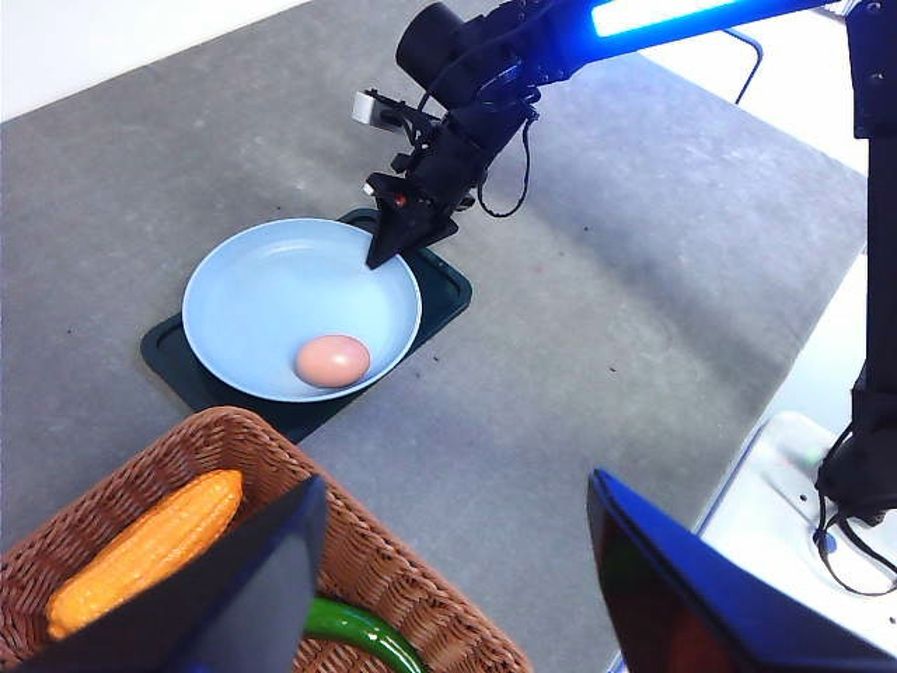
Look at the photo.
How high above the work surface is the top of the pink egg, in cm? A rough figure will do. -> Approximately 5 cm.
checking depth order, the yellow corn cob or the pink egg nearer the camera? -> The yellow corn cob.
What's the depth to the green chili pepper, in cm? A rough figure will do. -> Approximately 40 cm.
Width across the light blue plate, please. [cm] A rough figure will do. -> Approximately 20 cm.
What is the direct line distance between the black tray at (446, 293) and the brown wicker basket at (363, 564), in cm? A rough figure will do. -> Approximately 29 cm.
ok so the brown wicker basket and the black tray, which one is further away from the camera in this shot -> The black tray.
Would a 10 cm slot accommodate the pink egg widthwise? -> Yes.
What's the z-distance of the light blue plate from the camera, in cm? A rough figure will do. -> Approximately 60 cm.
